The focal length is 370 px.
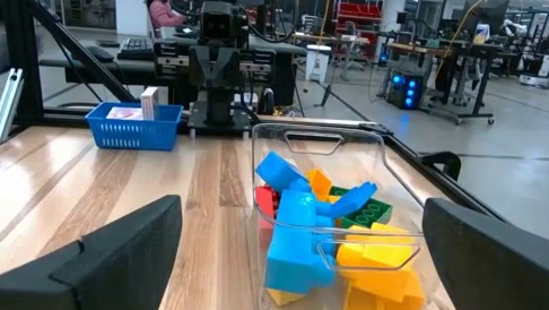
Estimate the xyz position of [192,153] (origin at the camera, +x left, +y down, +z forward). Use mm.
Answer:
(146, -3, 654)

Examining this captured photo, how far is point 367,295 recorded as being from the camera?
12.15 inches

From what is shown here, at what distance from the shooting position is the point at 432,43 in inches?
171.08

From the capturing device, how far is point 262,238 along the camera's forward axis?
1.261 feet

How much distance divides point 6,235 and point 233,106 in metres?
0.48

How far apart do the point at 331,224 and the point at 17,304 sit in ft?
1.12

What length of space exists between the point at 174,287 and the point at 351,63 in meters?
4.79

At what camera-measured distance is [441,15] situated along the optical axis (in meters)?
4.25

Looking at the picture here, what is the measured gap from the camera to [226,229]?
441 mm

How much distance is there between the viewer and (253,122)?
79.6cm

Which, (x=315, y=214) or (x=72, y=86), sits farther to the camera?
(x=72, y=86)

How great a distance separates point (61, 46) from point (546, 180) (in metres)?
3.67

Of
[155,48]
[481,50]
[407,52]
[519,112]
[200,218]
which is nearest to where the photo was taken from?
[200,218]

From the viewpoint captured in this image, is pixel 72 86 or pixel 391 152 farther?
pixel 72 86

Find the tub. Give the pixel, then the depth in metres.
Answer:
(321,227), 0.338 metres

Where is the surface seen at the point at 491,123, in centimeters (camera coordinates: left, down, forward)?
(-266.4, -38.1, 451.4)

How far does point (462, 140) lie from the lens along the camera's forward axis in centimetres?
383.5

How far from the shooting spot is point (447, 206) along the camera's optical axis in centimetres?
9.8
